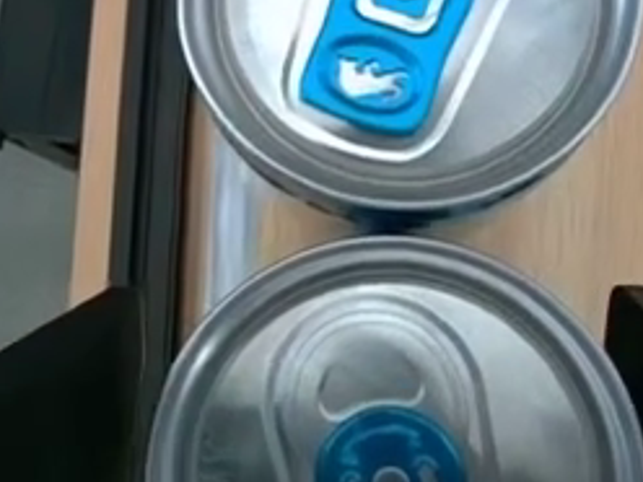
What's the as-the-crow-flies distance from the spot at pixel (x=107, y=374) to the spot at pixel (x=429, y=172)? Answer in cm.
around 4.1 cm
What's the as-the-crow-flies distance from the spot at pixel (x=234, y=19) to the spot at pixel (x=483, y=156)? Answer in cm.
around 3.0 cm
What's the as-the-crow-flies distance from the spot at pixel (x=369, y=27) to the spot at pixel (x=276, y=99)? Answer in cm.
around 1.3 cm
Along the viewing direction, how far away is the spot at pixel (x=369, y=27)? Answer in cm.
around 8.8 cm
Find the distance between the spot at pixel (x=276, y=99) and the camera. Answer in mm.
around 89 mm
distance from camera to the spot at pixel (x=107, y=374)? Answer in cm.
around 9.1 cm
